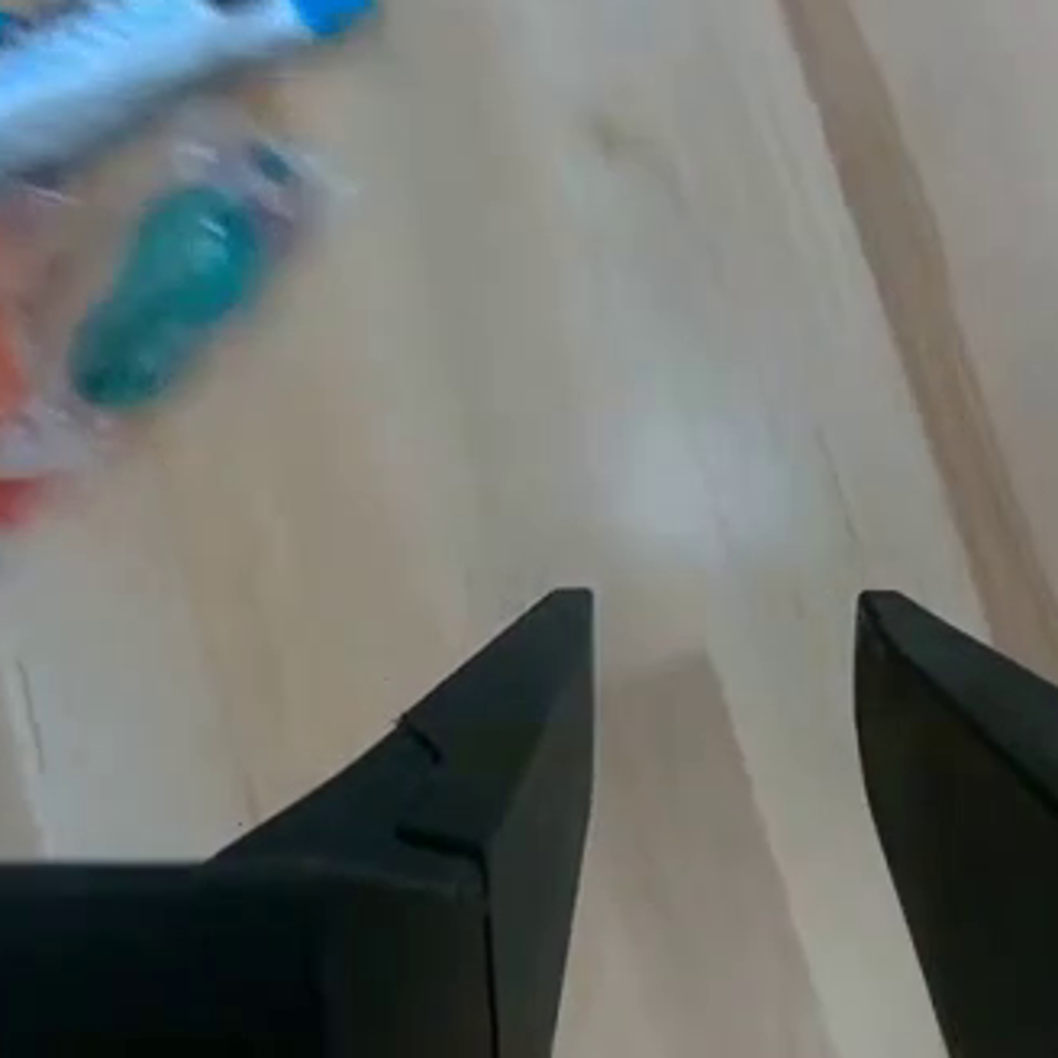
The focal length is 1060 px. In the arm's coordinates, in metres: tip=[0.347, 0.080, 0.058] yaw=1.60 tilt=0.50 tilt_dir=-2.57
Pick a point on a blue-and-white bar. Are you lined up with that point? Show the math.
Blue-and-white bar: at (72, 72)
Spot straight below the gripper: (820, 612)
Gap right in the picture ~ -0.124 m
Gap up in the picture ~ 0.092 m
Picture right, in the arm's axes = (cos(yaw), sin(yaw)) = (cos(1.60), sin(1.60)) = (-0.029, 1.000)
Picture up, in the arm's axes = (-sin(yaw), cos(yaw)) = (-1.000, -0.029)
Move = gap right * picture right + gap up * picture up = -0.124 * (-0.029, 1.000) + 0.092 * (-1.000, -0.029) = (-0.088, -0.127) m
Goal = tip + move = (0.347, 0.080) + (-0.088, -0.127) = (0.259, -0.047) m
Length of the move = sqrt((-0.088)**2 + (-0.127)**2) = 0.155 m
Lined up (within 0.02 m)? 0.155 >= 0.02, so no
